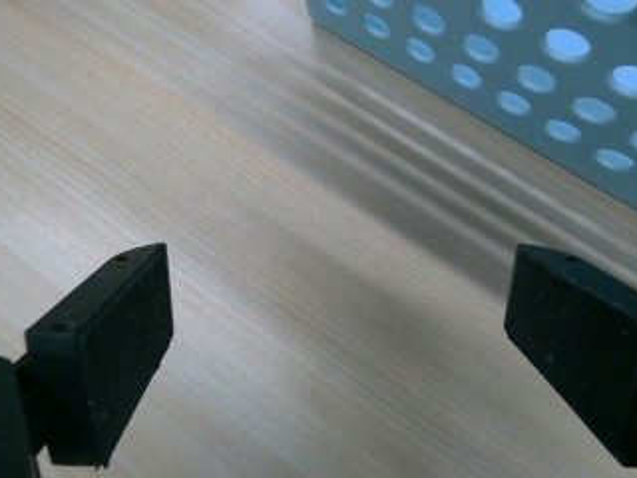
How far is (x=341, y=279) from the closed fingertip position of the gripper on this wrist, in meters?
0.031

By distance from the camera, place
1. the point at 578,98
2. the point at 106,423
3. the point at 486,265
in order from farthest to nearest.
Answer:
the point at 486,265, the point at 578,98, the point at 106,423

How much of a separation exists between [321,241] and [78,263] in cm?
8.7

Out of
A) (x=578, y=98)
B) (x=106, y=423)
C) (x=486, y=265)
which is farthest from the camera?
(x=486, y=265)

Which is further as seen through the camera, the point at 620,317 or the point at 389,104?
the point at 389,104

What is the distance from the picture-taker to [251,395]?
0.465 ft

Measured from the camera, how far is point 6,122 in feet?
0.523

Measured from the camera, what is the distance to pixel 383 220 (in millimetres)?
144

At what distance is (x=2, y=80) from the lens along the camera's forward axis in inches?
6.35

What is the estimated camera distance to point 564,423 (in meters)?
0.134

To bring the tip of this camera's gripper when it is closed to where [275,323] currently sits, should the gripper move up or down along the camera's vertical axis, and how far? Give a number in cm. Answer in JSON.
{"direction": "down", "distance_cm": 2.2}

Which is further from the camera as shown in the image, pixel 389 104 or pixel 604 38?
pixel 389 104

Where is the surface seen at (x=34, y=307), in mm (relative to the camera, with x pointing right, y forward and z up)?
(-102, 151, -25)

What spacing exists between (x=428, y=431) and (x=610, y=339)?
8.0 cm

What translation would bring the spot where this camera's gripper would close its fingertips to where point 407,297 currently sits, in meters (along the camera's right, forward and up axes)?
(0.024, 0.028, -0.013)

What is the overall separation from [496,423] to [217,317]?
0.310 feet

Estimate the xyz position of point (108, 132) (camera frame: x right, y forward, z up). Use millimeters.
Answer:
(-77, 155, 39)

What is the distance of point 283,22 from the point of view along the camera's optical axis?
0.504ft

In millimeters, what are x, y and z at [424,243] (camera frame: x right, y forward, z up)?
(34, 142, -2)

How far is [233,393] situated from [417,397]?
0.059 metres

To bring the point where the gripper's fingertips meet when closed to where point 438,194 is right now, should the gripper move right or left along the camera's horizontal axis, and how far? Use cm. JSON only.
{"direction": "right", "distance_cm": 3.5}

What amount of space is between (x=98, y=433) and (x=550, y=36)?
110 millimetres

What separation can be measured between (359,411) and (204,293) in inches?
2.52

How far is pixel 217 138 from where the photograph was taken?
0.497ft

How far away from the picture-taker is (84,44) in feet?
0.524

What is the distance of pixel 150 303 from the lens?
0.083m

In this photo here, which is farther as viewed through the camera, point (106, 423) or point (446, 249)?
point (446, 249)
